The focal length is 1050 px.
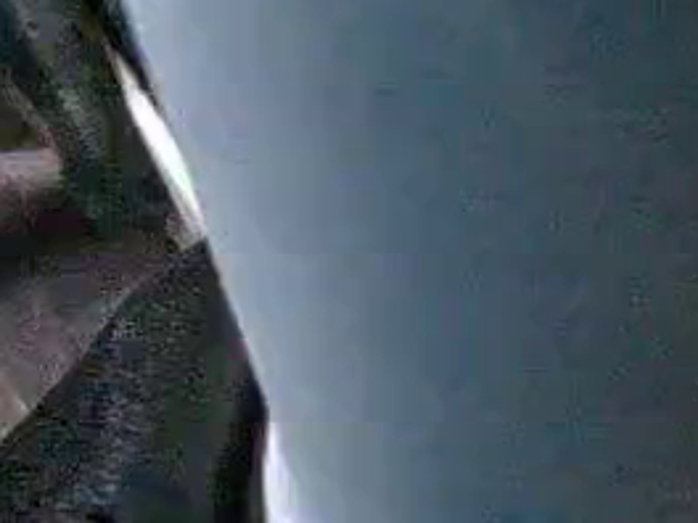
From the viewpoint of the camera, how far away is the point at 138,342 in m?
0.086

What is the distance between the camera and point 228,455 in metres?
0.078

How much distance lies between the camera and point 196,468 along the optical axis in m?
0.076

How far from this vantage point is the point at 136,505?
0.234ft

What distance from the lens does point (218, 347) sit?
0.086 meters

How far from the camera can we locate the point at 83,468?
7.3 cm
